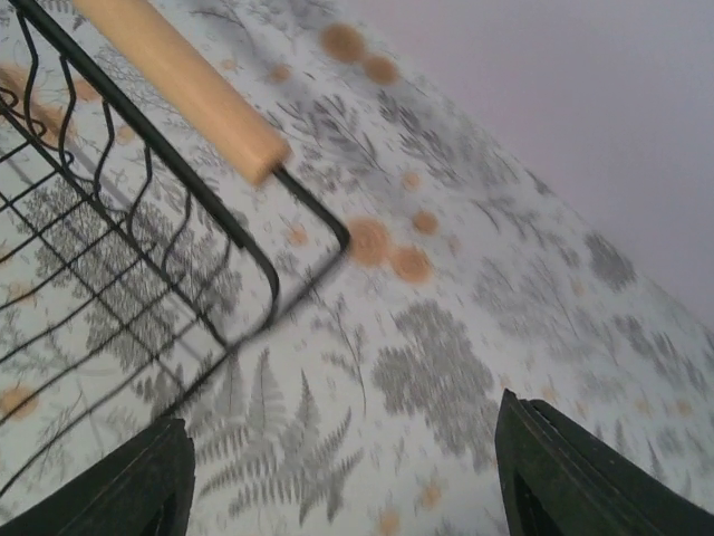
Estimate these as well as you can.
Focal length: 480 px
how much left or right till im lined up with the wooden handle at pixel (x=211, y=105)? Maybe 4 cm left.
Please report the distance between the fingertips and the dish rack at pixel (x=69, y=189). Approximately 31 cm.
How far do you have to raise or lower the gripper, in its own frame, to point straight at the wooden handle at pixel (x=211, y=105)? Shift 5 cm up.
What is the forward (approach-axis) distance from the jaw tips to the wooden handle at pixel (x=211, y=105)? Something like 8 cm.
